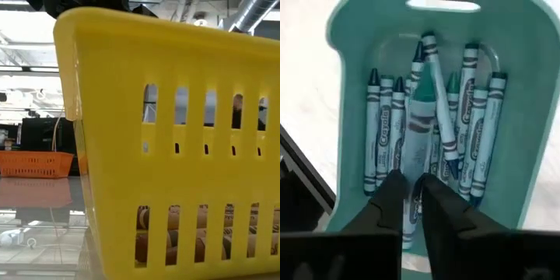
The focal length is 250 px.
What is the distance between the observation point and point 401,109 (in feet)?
0.54

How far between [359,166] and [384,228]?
4.51 inches

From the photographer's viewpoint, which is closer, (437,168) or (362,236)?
(362,236)

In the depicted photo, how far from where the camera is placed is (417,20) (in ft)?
0.47

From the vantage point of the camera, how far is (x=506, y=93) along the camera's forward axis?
0.513 ft

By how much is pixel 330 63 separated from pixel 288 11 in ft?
0.15

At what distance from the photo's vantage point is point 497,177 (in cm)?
16.2

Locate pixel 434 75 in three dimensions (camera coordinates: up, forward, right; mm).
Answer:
(38, 152, 8)

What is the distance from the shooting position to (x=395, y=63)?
163 millimetres

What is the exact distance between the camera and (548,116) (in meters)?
0.11

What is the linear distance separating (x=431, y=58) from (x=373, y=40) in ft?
0.12

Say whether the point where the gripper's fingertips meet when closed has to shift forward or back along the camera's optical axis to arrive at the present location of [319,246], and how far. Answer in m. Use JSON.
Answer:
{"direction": "back", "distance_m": 0.076}

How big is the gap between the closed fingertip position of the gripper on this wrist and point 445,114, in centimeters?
6.4

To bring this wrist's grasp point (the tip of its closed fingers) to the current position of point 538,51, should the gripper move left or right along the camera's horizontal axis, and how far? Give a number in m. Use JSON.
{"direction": "right", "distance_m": 0.056}

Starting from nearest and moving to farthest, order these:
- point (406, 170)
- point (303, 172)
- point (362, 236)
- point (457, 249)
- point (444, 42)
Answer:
1. point (362, 236)
2. point (457, 249)
3. point (406, 170)
4. point (444, 42)
5. point (303, 172)

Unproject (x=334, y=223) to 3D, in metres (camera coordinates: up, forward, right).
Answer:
(-0.049, 0.141, -0.050)

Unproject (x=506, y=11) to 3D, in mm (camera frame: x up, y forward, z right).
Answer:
(56, 114, 37)

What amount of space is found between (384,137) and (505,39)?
3.63 inches

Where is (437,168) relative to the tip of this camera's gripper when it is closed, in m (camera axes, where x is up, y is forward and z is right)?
(0.000, 0.063, 0.014)

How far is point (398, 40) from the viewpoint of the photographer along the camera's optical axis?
15.8cm

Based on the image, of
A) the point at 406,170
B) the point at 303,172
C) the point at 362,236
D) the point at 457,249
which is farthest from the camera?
the point at 303,172

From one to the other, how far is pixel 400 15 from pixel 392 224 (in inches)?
4.59

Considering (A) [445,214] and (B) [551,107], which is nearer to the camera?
(A) [445,214]

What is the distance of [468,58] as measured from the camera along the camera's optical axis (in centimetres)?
15.5

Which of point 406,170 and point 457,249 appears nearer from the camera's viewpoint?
point 457,249

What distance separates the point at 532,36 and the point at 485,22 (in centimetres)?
2.7

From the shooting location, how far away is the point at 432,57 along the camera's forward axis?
0.15 m
